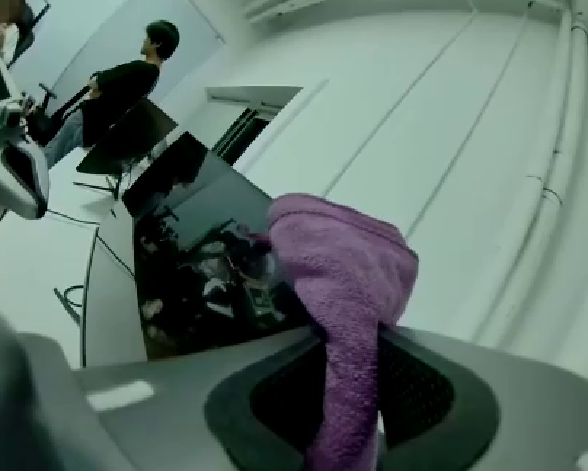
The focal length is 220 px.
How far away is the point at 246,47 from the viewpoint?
251.0 centimetres

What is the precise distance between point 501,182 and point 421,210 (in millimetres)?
225

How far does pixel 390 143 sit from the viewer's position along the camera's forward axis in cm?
61.9

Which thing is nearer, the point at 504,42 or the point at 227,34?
the point at 504,42

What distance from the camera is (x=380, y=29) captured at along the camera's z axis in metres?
0.978

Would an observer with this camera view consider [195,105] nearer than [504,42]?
No

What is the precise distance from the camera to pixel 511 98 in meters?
0.401

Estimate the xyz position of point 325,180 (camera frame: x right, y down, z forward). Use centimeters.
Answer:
(10.0, -18.2, 71.5)

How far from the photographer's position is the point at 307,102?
99.0 cm

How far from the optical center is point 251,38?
2461 mm

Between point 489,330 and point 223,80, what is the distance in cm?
299.6

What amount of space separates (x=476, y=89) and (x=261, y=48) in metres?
2.599

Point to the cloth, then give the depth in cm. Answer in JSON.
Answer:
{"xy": [341, 278], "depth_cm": 10.1}

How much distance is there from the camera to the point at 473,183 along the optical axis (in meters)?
0.421

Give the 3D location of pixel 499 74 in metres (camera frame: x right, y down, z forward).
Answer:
(0.709, -0.589, 0.443)

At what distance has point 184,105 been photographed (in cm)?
257.9

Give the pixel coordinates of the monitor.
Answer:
[195,266]

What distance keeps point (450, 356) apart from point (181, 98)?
11.150 feet

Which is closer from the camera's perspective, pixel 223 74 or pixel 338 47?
pixel 338 47
